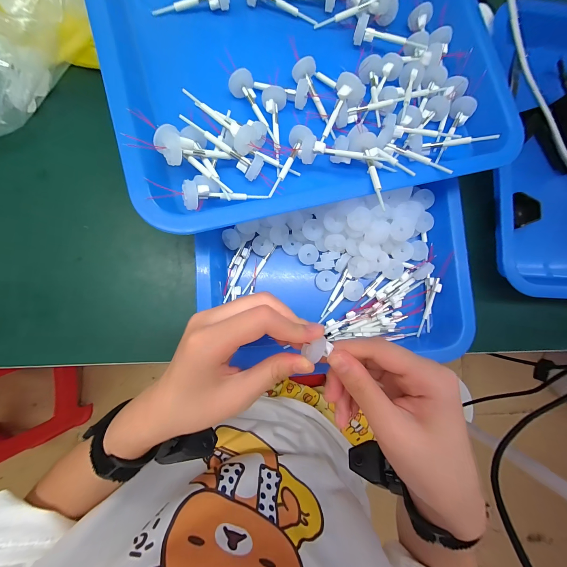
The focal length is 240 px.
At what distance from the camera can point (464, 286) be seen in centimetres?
23.9

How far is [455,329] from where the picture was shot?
0.241 metres

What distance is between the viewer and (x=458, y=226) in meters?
0.242

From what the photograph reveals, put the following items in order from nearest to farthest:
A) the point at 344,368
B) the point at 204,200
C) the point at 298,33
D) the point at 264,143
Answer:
the point at 344,368, the point at 204,200, the point at 264,143, the point at 298,33

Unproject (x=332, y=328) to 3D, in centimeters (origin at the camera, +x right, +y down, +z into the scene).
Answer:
(4.9, 4.5, 24.6)

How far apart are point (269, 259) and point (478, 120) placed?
23.7 centimetres

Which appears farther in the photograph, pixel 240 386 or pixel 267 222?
pixel 267 222

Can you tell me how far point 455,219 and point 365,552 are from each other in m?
0.353

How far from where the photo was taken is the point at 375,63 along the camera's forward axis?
0.720ft

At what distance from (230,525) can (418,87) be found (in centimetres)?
46.5

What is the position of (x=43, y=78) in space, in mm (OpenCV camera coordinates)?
(-237, -202, 241)

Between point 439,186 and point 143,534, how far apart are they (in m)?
0.419

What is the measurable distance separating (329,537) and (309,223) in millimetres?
337

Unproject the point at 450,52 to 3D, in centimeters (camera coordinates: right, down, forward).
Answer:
(16.1, -22.2, 23.5)

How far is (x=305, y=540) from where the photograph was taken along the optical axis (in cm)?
25.7

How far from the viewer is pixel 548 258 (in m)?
0.283

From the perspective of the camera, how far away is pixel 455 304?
24.3 cm

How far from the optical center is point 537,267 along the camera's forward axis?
0.950 ft

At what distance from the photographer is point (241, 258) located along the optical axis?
24.9cm

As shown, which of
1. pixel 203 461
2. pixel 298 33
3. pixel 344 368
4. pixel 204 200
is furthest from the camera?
pixel 203 461

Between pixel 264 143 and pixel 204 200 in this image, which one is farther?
pixel 264 143

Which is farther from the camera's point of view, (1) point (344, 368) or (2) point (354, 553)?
(2) point (354, 553)

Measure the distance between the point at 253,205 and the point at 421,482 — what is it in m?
0.210
